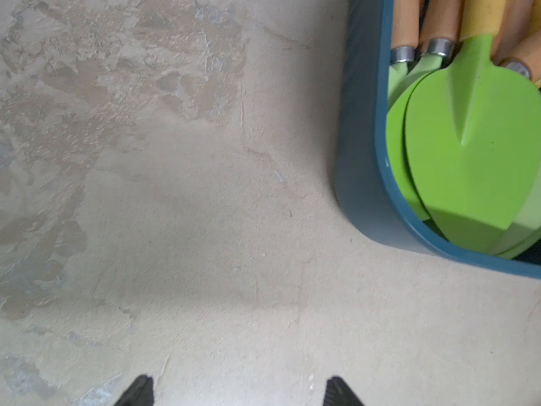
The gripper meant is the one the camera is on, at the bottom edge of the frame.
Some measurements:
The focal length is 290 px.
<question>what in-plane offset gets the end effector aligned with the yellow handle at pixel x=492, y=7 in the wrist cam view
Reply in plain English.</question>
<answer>The sideways and vertical offset from the gripper's axis to the yellow handle at pixel x=492, y=7 is 13.4 centimetres right and 11.7 centimetres up.</answer>
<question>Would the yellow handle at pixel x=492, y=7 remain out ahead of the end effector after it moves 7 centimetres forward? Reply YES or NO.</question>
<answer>YES.</answer>
